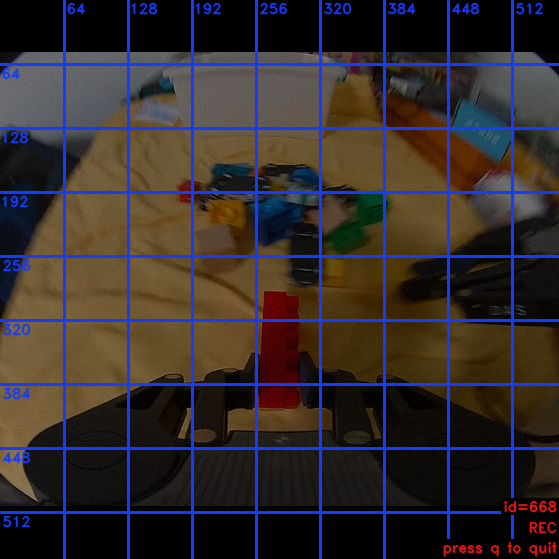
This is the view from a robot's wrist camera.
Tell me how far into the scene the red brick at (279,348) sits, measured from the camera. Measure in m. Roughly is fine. ~0.14 metres
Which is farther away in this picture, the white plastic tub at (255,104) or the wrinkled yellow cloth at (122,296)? The white plastic tub
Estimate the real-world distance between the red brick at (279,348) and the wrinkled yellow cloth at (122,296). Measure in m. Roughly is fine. ~0.14 metres
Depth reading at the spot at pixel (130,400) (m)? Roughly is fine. ~0.07 metres
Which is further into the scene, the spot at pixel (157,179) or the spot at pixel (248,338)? The spot at pixel (157,179)
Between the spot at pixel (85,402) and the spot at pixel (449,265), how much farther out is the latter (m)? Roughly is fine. ~0.03 metres
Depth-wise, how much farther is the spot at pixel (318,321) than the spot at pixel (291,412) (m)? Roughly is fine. ~0.04 metres
